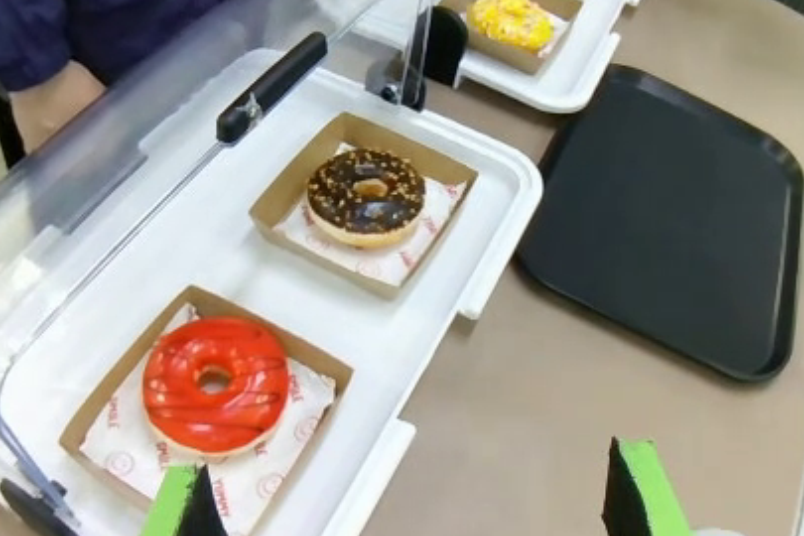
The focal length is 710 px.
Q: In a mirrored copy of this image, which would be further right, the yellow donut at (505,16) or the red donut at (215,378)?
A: the red donut
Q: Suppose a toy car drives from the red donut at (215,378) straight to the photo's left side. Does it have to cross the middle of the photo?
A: no
